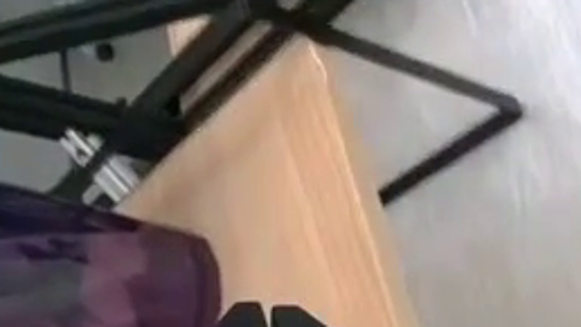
Where along the depth axis is the surface at (61, 231), counting from the camera? Tell me briefly.
Roughly 26.8 centimeters.

In this picture, how far from the camera is the surface at (566, 174)? Tell me briefly.
36.6 centimeters, roughly.

When you look at this picture and think about how far things are from the camera, which would you say is nearer, the surface at (404, 62) or the surface at (564, 113)? Answer in a sentence.
The nearer one is the surface at (564, 113).

Could you estimate how far the surface at (568, 215) is from the camera? Answer in a sentence.
It's 36.1 centimeters away.

Tell me how far into the scene the surface at (501, 122) sits, measured from the camera. Tell me briefly.
Approximately 39.5 centimeters.

